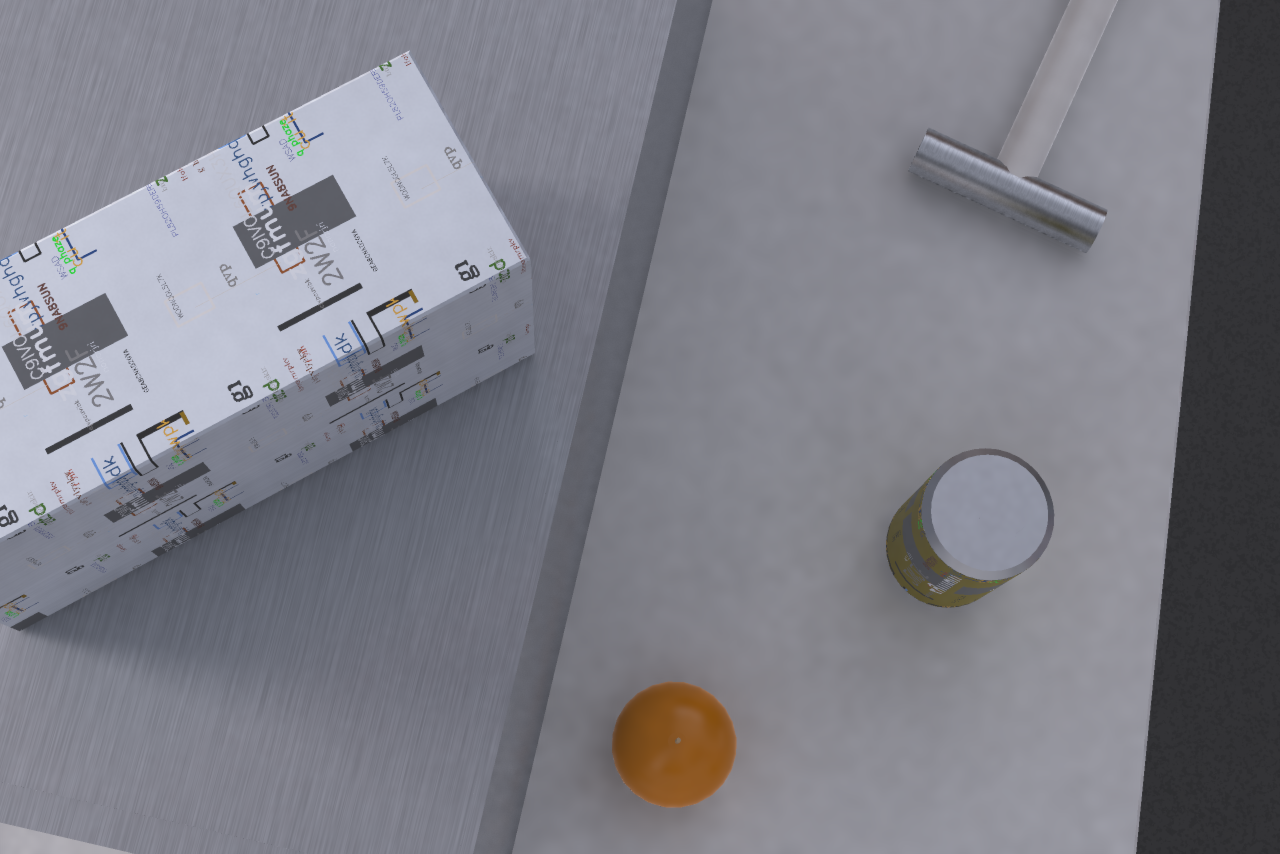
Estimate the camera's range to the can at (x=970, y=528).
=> Approximately 1.019 metres.
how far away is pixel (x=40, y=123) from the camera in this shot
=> Approximately 0.634 metres.
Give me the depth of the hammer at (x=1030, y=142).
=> Approximately 1.163 metres.
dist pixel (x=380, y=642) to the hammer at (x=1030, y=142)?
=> Approximately 0.668 metres.
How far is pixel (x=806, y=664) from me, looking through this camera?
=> Approximately 1.125 metres.
